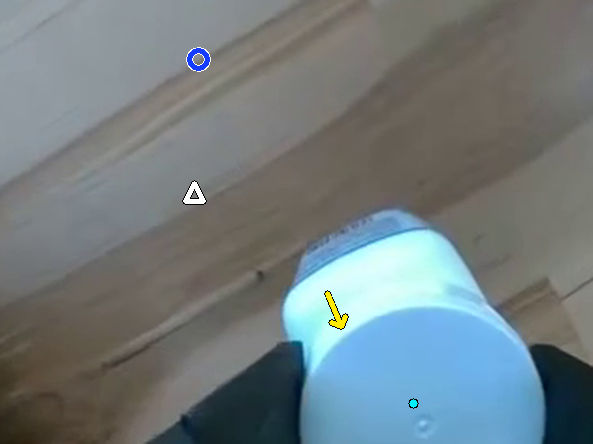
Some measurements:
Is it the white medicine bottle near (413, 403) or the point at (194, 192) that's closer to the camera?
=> the white medicine bottle near (413, 403)
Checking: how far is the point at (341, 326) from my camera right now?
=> ~9.3 cm
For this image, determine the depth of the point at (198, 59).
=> ~17.2 cm
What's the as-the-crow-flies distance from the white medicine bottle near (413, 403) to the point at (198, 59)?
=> ~11.8 cm
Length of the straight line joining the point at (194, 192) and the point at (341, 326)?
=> ~9.3 cm
